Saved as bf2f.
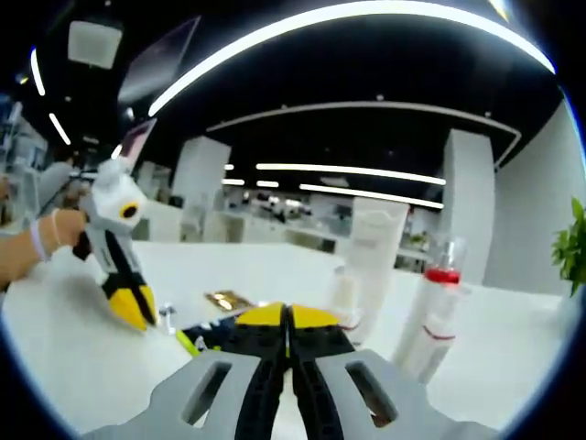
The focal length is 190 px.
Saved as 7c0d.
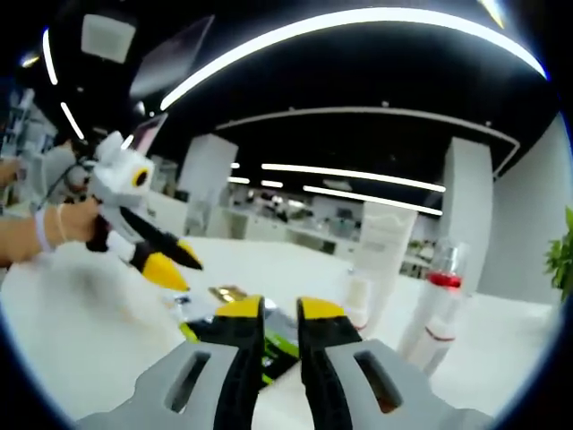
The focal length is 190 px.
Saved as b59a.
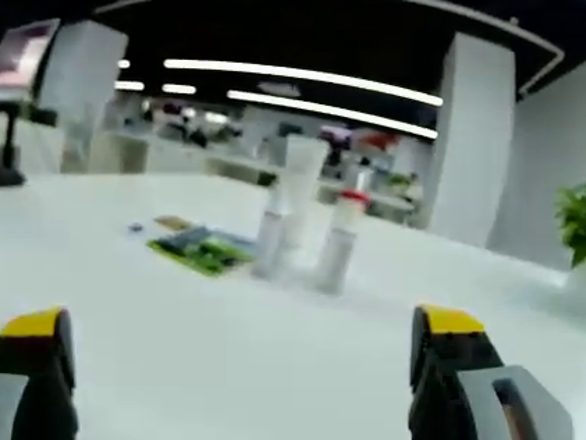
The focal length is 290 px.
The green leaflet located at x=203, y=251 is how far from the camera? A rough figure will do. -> Approximately 0.4 meters.
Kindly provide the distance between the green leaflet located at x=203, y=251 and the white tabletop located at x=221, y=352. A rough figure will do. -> Approximately 0.2 meters.
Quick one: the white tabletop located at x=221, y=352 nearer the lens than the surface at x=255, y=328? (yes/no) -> Yes.
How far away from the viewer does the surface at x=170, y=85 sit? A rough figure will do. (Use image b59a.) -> Approximately 4.4 meters.
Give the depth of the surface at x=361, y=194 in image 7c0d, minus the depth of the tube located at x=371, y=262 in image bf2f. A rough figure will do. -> 4.0 meters.
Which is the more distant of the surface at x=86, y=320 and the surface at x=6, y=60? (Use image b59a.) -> The surface at x=6, y=60.
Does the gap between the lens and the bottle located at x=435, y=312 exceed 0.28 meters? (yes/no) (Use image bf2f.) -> No.
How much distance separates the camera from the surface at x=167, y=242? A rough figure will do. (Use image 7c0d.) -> Approximately 0.2 meters.
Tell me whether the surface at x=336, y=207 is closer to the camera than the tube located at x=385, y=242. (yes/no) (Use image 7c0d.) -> No.
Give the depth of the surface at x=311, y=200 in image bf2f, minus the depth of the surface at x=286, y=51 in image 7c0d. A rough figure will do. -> 2.9 meters.
